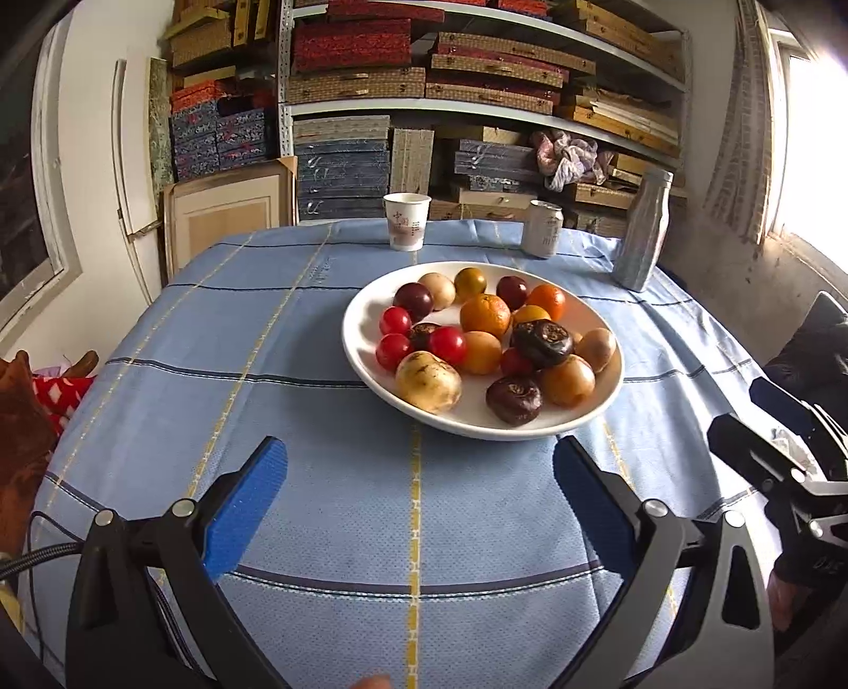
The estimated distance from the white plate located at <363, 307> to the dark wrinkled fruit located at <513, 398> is 16.5 cm.
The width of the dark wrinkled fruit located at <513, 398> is 3.9 cm.
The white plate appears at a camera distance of 30.7 cm.
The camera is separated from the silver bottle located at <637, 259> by 42.5 cm.
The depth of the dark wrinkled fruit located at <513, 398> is 22.0 cm.
